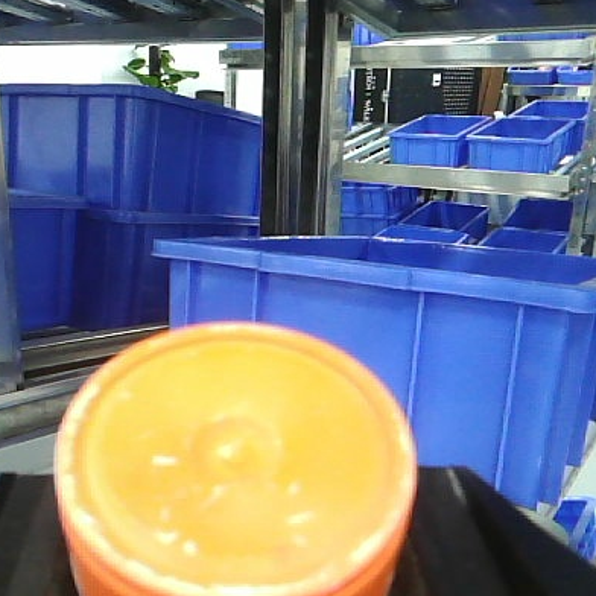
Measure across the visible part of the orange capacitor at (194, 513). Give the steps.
Actual span: about 4.2 cm
Edges: (58, 513), (411, 513)
Span in the image = 411 - 58 = 353 px
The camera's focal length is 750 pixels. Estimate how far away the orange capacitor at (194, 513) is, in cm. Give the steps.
Distance = focal length * actual span / span in the image = 750 * 4.2 / 353 = 8.9 cm
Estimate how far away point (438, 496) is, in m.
0.105
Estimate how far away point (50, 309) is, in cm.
96.9
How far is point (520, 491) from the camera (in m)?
0.521
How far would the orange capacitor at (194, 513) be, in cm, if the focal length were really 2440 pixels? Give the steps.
Distance = focal length * actual span / span in the image = 2440 * 4.2 / 353 = 29.0 cm
